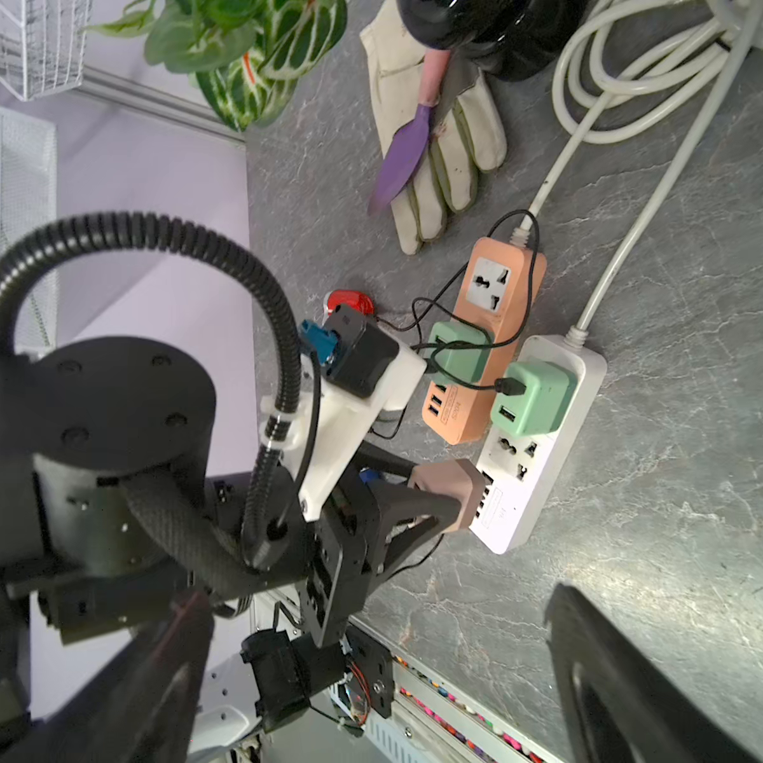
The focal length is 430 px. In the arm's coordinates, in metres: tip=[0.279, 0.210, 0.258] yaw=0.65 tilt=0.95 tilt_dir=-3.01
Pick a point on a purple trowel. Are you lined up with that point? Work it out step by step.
Purple trowel: at (400, 157)
Where the gripper would land, going straight down: (705, 451)
Offset right in the picture: about -0.254 m
Offset up in the picture: about 0.236 m
Picture right, in the arm's axes = (cos(yaw), sin(yaw)) = (cos(0.65), sin(0.65)) = (0.796, 0.605)
Picture up, in the arm's axes = (-sin(yaw), cos(yaw)) = (-0.605, 0.796)
Move = offset right * picture right + offset up * picture up = -0.254 * (0.796, 0.605) + 0.236 * (-0.605, 0.796) = (-0.345, 0.034) m
Target = tip + move = (0.279, 0.210) + (-0.345, 0.034) = (-0.066, 0.244) m
Length of the move = sqrt((-0.345)^2 + 0.034^2) = 0.347 m
Lined up (within 0.02 m)? 0.347 >= 0.02, so no
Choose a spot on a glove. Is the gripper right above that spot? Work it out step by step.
Glove: at (440, 133)
Where the gripper would land, going straight down: (705, 451)
Offset right in the picture: about -0.206 m
Offset up in the picture: about 0.242 m
Picture right, in the arm's axes = (cos(yaw), sin(yaw)) = (cos(0.65), sin(0.65)) = (0.796, 0.605)
Picture up, in the arm's axes = (-sin(yaw), cos(yaw)) = (-0.605, 0.796)
Move = offset right * picture right + offset up * picture up = -0.206 * (0.796, 0.605) + 0.242 * (-0.605, 0.796) = (-0.310, 0.068) m
Target = tip + move = (0.279, 0.210) + (-0.310, 0.068) = (-0.031, 0.278) m
Length of the move = sqrt((-0.310)^2 + 0.068^2) = 0.317 m
Lined up (within 0.02 m)? 0.317 >= 0.02, so no
